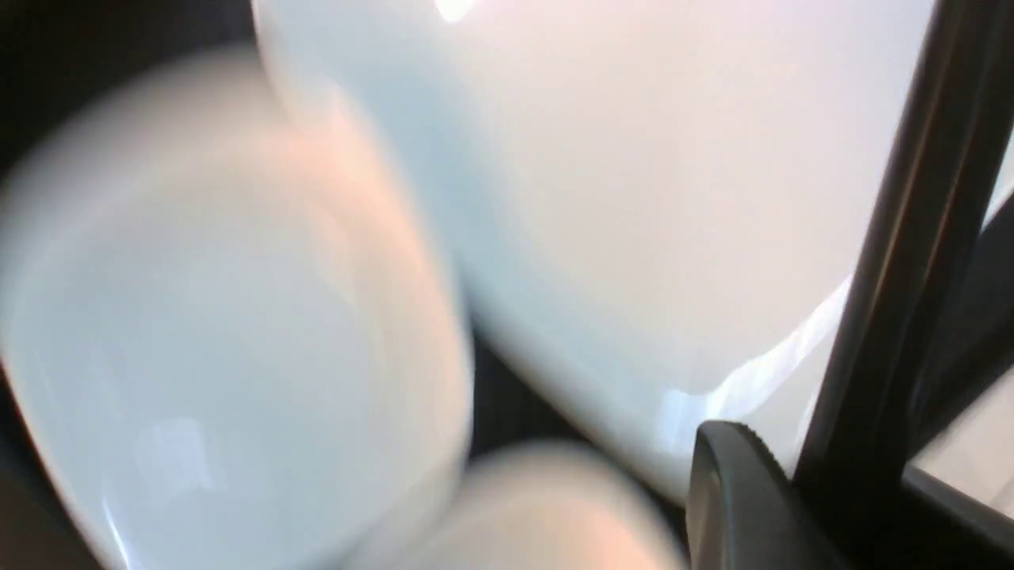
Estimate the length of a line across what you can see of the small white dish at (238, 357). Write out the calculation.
Physical size ≈ 14.3 cm
Edges: (24, 416), (428, 240)
Size in the image = sqrt((428 - 24)^2 + (416 - 240)^2) = 441 px
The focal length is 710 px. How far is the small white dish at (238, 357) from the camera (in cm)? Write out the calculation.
Depth = focal length * physical size / size in the image = 710 * 14.3 / 441 = 23.0 cm
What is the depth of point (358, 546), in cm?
25.1
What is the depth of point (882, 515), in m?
0.09
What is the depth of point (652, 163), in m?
0.27
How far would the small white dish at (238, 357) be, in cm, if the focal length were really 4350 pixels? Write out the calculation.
Depth = focal length * physical size / size in the image = 4350 * 14.3 / 441 = 141.1 cm
